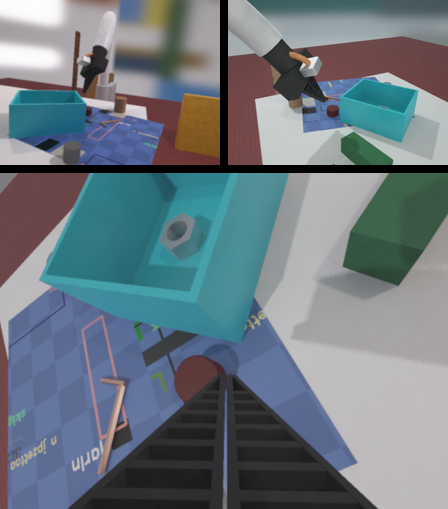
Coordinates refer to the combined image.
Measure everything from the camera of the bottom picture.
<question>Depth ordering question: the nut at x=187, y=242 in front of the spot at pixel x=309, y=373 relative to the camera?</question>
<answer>no</answer>
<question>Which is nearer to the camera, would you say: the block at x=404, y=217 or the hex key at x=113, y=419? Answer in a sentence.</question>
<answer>Comparing the block at x=404, y=217 with the hex key at x=113, y=419, the nearer to the camera is the block.</answer>
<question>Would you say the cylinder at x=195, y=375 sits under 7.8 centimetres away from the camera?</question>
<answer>no</answer>
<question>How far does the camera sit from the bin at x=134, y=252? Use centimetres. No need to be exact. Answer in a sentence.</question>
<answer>The estimated depth of the bin at x=134, y=252 from the camera is 25 centimetres.</answer>
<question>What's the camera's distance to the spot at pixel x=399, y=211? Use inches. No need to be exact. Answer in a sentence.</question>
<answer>From the viewpoint of this photo, the spot at pixel x=399, y=211 is 5 inches away.</answer>
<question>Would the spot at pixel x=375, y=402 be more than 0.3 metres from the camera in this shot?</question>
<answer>no</answer>
